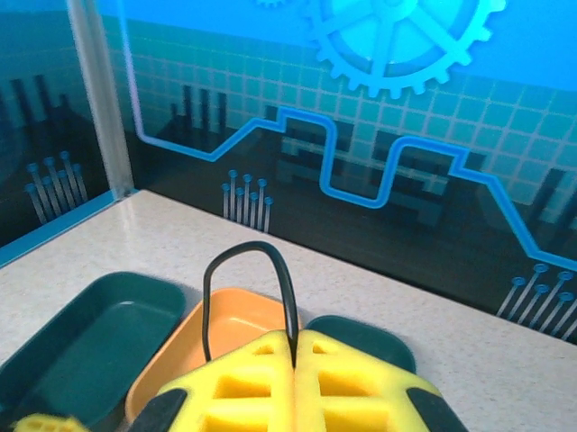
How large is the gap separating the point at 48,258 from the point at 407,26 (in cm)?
76.2

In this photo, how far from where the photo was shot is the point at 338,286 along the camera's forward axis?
27.23 inches

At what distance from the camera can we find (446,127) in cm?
55.4

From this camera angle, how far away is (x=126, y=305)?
60.3 centimetres

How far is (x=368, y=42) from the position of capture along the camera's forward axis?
0.545 metres

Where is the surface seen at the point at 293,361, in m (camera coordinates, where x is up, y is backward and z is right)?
(-0.030, -0.075, 0.001)

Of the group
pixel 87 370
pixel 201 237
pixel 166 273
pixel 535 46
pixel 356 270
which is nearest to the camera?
pixel 535 46

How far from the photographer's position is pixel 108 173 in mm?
902

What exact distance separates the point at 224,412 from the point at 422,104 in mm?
582

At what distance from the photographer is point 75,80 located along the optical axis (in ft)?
2.472

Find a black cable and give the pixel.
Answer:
[236, 253]

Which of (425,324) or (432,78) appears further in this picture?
(425,324)

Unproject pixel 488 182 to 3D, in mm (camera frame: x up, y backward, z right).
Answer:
(60, -564, 319)

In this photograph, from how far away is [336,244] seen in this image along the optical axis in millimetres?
750

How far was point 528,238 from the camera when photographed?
0.578m

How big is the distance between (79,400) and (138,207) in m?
0.485

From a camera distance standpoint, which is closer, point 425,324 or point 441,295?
point 425,324

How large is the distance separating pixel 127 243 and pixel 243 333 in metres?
0.347
